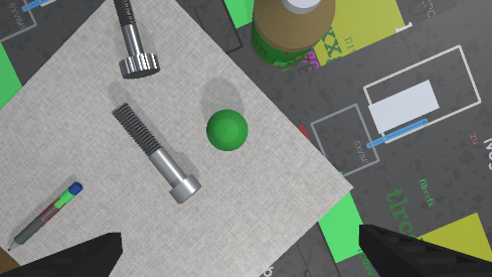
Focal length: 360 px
Q: Still short of the ball at (226,130) after the jaws advance 10 cm straight ahead? Return a boolean.
A: True
Q: Does the TCP fall short of the bolt at (157,154) after 60 cm along its heading? Return a boolean.
A: False
Q: What up/down adjustment of the end effector, in its own frame, centers it on the ball at (226,130)? Tell me briefly.
A: Estimate: 1.7 cm up.
Q: Figure out whether the ball at (226,130) lies left or right of the hand. Tell me briefly.
A: Looks like left.
